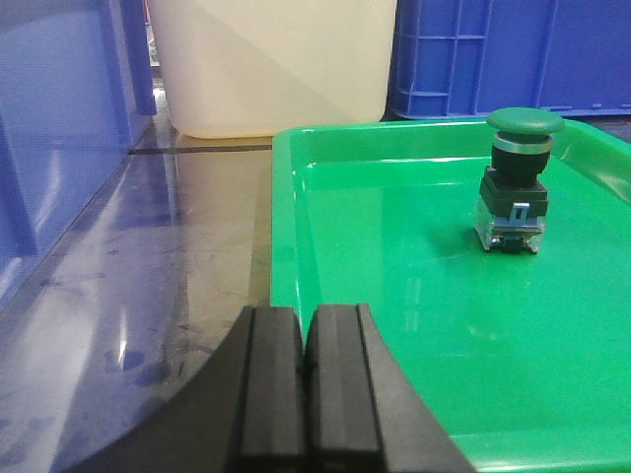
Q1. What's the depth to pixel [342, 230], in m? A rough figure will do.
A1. I'd estimate 0.31m.

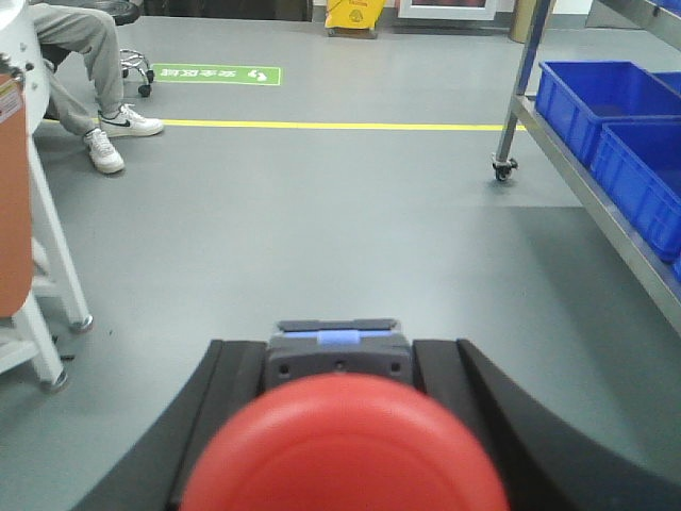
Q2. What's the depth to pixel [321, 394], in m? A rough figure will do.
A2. I'd estimate 0.08m.

